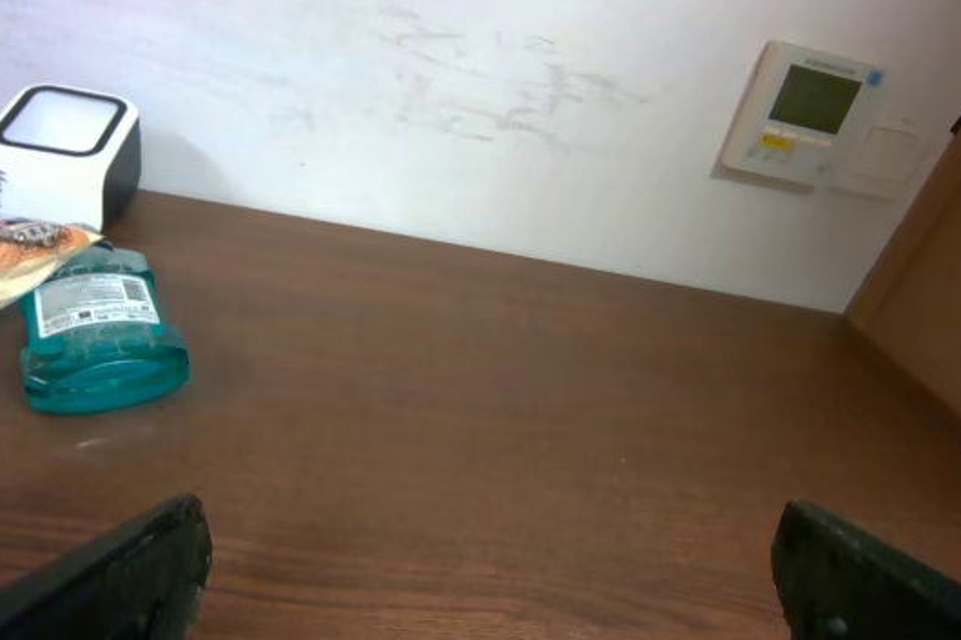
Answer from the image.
- pos of the white barcode scanner relative to cam, x forward, y left, z up, in cm
= (43.7, 32.7, 11.4)
- Report x, y, z in cm for the teal bottle, relative to the camera, with axes x forward, y left, z up.
= (30.9, 20.3, -2.2)
- pos of the wall thermostat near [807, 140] relative to cam, x forward, y left, z up, in cm
= (62.0, -33.7, 18.1)
